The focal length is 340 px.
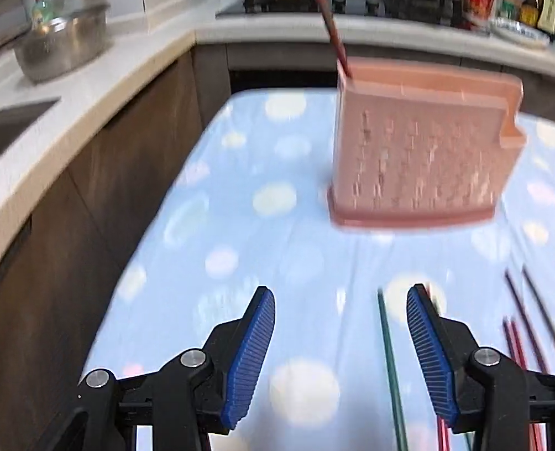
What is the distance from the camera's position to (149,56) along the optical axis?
581 millimetres

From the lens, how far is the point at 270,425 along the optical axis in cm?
20.6

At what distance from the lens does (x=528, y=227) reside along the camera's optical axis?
1.010 ft

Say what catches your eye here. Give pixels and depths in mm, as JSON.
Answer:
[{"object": "green chopstick", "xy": [397, 402], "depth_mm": 208}, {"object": "pink perforated utensil holder", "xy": [421, 154], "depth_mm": 257}]

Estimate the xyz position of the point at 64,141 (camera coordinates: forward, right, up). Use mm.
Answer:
(394, -301, 106)

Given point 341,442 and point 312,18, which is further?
point 312,18

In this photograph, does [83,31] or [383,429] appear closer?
[383,429]

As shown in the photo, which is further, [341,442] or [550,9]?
[550,9]

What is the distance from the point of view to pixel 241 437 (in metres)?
0.201

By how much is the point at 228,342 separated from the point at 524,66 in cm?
93.7

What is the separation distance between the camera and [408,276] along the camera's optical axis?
0.282 meters

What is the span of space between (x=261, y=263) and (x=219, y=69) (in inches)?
26.96

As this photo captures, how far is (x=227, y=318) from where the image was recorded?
0.876 feet

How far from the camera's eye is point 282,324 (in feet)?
0.856

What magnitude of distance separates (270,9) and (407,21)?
373 mm

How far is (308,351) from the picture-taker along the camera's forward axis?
0.798 ft

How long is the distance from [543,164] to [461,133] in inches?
11.20

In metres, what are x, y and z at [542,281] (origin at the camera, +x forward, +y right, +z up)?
(0.257, 0.256, -0.062)
